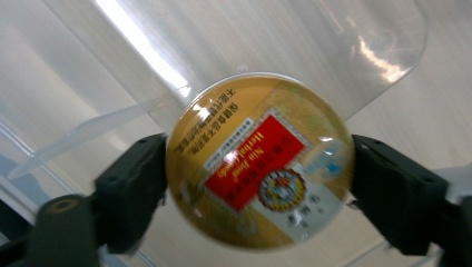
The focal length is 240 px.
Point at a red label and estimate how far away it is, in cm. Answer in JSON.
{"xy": [271, 147], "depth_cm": 8.1}
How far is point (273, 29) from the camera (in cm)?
15.2
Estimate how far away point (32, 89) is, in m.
0.158
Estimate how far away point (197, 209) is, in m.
0.086
